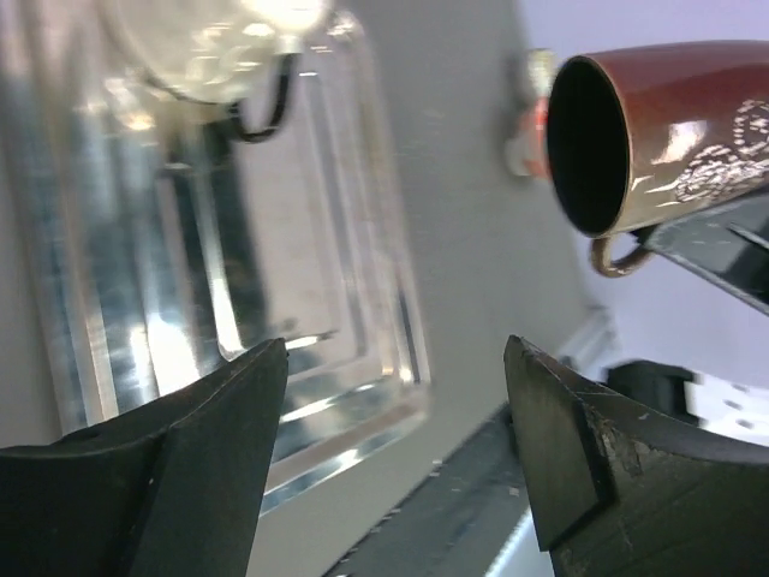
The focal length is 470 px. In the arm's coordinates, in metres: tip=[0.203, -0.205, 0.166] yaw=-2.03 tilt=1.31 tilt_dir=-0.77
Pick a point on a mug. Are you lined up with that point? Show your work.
Mug: pixel (655, 132)
Where the gripper would land, going straight down: (179, 381)
Gap right in the image ~ 0.037 m
Gap up in the image ~ 0.064 m
Image right, in the arm's axes = (cos(yaw), sin(yaw)) = (cos(-2.03), sin(-2.03)) = (-0.443, -0.896)
Image up, in the arm's axes = (-sin(yaw), cos(yaw)) = (0.896, -0.443)
Move = gap right * image right + gap up * image up = 0.037 * (-0.443, -0.896) + 0.064 * (0.896, -0.443) = (0.041, -0.062) m
Goal = tip + move = (0.203, -0.205) + (0.041, -0.062) = (0.244, -0.267) m
Distance to move = sqrt(0.041**2 + (-0.062)**2) = 0.074 m
Lined up (within 0.02 m)? 0.074 >= 0.02, so no
